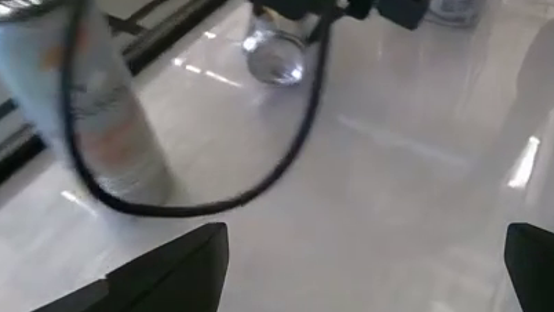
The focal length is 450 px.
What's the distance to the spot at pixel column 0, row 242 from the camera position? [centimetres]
32.3 cm
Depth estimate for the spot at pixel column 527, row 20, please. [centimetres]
43.7 cm
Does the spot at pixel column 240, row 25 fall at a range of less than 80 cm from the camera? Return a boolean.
true
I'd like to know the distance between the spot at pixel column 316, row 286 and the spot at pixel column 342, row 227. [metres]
0.047 m
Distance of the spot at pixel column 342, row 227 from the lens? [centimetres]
30.0 cm
